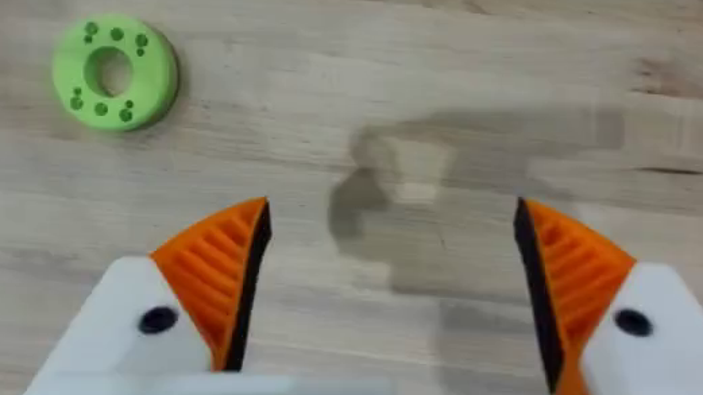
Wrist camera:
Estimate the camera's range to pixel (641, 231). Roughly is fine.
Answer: 38 cm
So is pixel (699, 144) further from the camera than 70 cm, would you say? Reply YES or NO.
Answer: NO
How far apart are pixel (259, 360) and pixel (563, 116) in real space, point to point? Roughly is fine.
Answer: 32 cm
